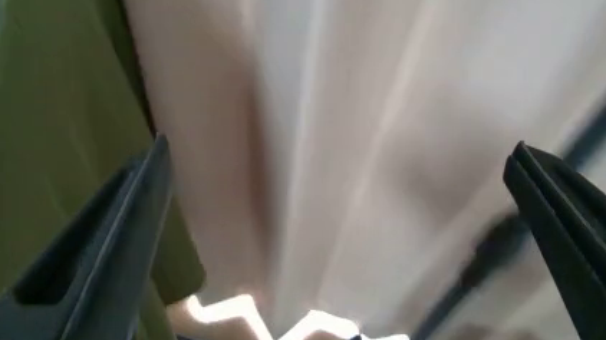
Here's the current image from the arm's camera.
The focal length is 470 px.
The spot at pixel x=198, y=337 lies at roughly 107.8 centimeters from the camera.
Relative to the camera, the spot at pixel x=533, y=336 is deeper than the spot at pixel x=155, y=29 by 23.1 centimeters.
Measured point to point, the spot at pixel x=533, y=336 and the spot at pixel x=155, y=29 are 74.4 centimeters apart.
By my estimate, the spot at pixel x=240, y=337 is 108.8 centimeters from the camera.
A string stretched from the spot at pixel x=198, y=337 to the spot at pixel x=352, y=323 would measure 37.3 centimeters.
Measured from the camera, the spot at pixel x=352, y=323 is 115.2 centimeters away.
